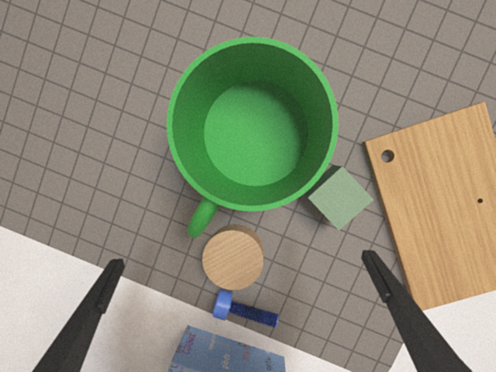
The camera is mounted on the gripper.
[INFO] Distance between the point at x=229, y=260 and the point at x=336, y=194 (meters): 0.096 meters
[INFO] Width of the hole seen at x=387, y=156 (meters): 0.010 meters
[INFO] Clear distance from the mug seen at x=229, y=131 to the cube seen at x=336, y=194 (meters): 0.014 meters
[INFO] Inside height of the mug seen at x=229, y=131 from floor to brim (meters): 0.073 meters
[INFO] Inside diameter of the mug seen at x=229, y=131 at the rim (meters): 0.091 meters
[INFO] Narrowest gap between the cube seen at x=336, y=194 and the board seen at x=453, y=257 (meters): 0.013 meters
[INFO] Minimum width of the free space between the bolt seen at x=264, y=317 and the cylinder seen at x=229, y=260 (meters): 0.007 meters
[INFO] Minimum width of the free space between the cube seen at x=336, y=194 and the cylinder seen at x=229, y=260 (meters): 0.052 meters
